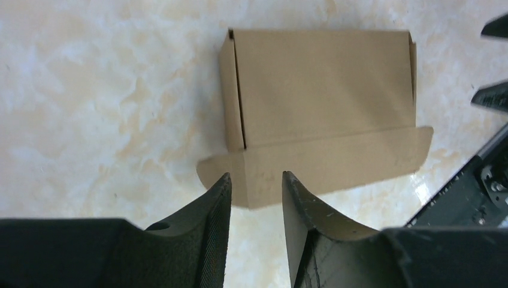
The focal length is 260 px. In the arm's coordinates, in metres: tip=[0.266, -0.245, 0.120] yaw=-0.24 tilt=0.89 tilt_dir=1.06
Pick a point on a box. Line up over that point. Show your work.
Box: at (318, 85)
Spot straight below the gripper: (237, 167)
Gap right in the image ~ 0.069 m
Gap up in the image ~ 0.066 m
Image right, in the arm's axes = (cos(yaw), sin(yaw)) = (cos(-0.24), sin(-0.24)) = (0.971, -0.238)
Image up, in the arm's axes = (-sin(yaw), cos(yaw)) = (0.238, 0.971)
Move = gap right * image right + gap up * image up = 0.069 * (0.971, -0.238) + 0.066 * (0.238, 0.971) = (0.083, 0.048) m
Goal = tip + move = (0.266, -0.245) + (0.083, 0.048) = (0.349, -0.197) m
Distance to move = sqrt(0.083**2 + 0.048**2) = 0.096 m
Lined up before the move (within 0.02 m)? 0.096 >= 0.02, so no
